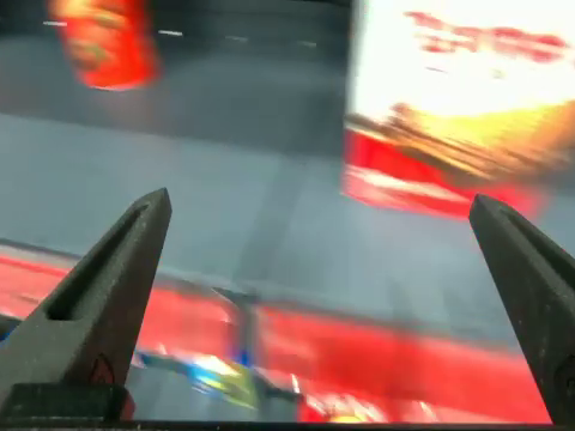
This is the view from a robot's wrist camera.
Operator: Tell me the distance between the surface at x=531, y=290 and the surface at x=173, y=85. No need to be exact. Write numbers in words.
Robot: three hundred thirty millimetres
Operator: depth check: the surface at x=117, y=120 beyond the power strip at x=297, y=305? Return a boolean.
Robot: not visible
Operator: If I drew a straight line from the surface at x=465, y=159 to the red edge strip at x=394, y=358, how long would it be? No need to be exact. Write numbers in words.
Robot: one hundred twelve millimetres
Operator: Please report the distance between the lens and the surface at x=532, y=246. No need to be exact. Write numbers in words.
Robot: ninety-seven millimetres
